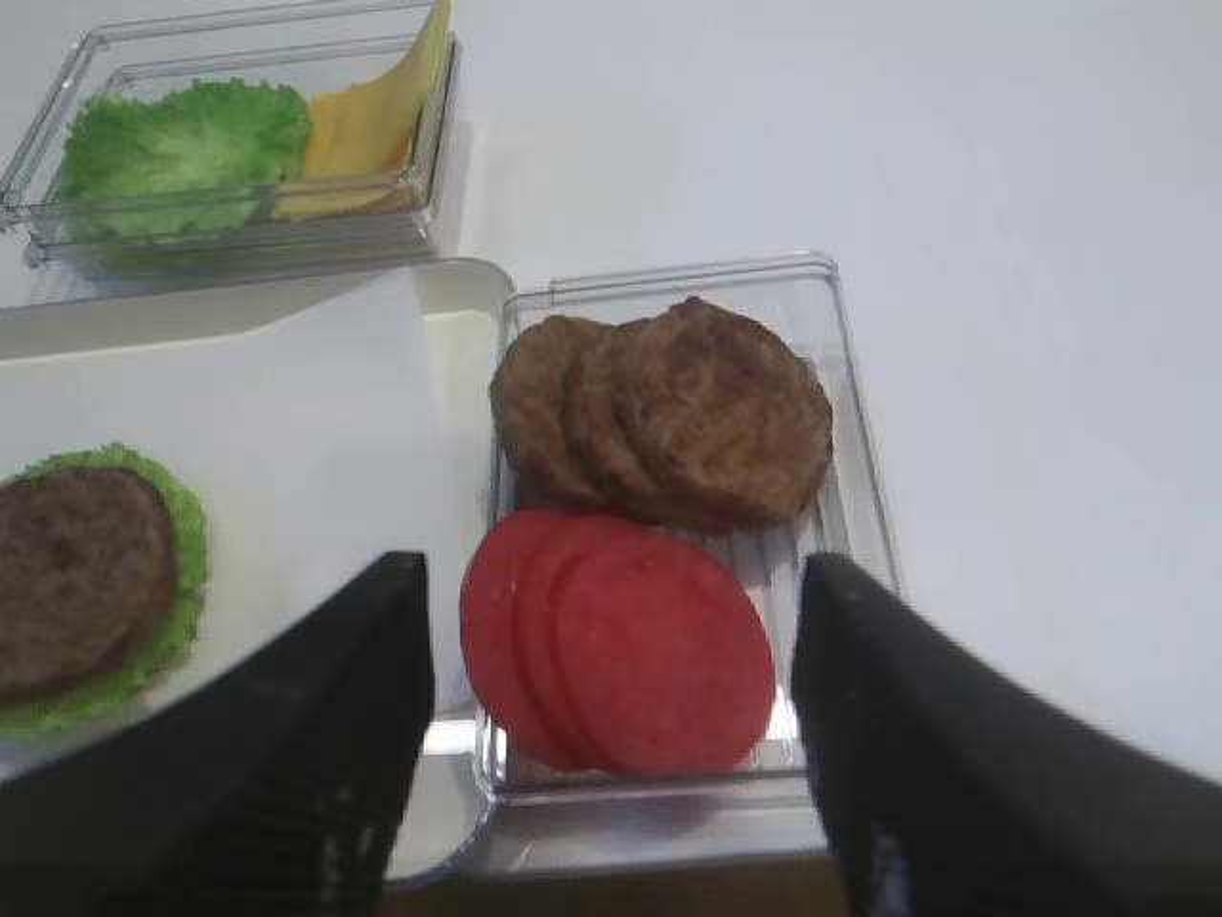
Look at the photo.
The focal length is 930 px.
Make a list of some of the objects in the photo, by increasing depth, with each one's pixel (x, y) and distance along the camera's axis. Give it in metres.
red tomato slice: [491, 587]; 0.294 m
red tomato slice: [665, 660]; 0.299 m
red tomato slice: [577, 539]; 0.311 m
brown burger patty: [592, 425]; 0.325 m
green lettuce leaf: [109, 692]; 0.329 m
brown burger patty: [526, 392]; 0.333 m
brown burger patty: [88, 574]; 0.335 m
brown burger patty: [722, 413]; 0.339 m
clear plastic tray: [797, 297]; 0.371 m
white cutting board: [314, 446]; 0.401 m
yellow cheese slice: [365, 128]; 0.461 m
green lettuce leaf: [233, 134]; 0.477 m
clear plastic tray: [312, 48]; 0.497 m

